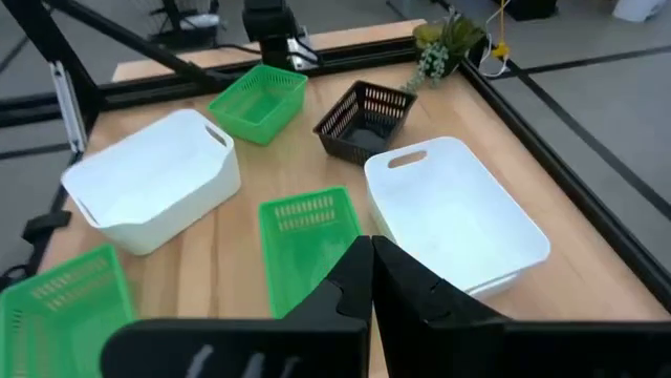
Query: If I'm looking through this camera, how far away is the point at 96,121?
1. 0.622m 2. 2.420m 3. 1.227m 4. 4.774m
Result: 1.
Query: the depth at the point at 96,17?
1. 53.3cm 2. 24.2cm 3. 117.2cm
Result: 1.
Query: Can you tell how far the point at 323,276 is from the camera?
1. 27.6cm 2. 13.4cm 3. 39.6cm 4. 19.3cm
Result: 3.
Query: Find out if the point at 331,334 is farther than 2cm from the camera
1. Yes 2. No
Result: 1.
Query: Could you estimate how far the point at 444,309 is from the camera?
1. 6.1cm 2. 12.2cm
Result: 1.
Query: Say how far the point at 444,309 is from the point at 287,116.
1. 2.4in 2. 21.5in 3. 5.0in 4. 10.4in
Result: 2.
